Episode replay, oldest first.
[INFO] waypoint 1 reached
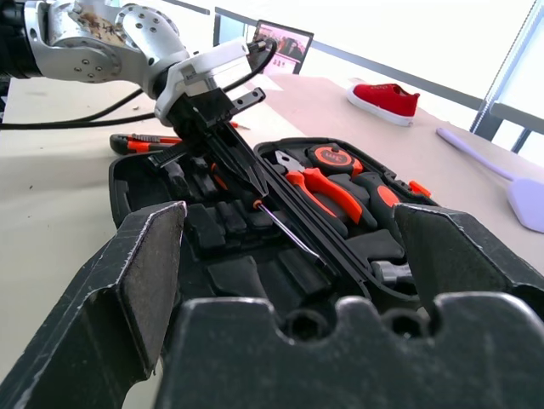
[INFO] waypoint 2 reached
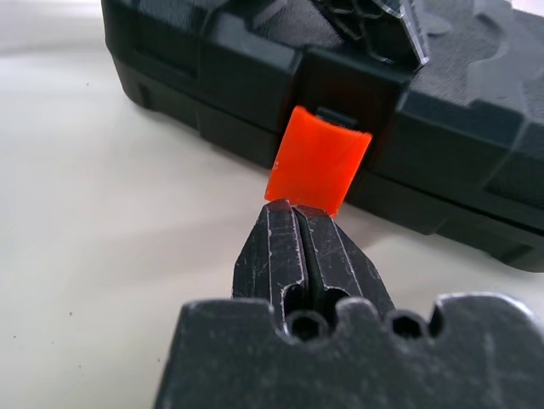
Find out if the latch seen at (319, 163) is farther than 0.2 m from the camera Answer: no
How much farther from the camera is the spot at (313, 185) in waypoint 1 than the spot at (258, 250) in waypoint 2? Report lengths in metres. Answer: 0.276 m
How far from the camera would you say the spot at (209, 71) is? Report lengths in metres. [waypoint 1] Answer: 0.240 m
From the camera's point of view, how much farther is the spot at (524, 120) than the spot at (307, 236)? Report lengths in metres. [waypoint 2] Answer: 0.031 m
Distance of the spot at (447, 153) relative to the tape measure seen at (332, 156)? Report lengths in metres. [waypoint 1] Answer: 0.285 m
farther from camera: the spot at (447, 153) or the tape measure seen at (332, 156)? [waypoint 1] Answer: the spot at (447, 153)
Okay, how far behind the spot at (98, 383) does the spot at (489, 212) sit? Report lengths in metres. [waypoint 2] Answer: 0.023 m
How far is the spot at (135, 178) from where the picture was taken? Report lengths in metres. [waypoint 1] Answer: 0.304 m
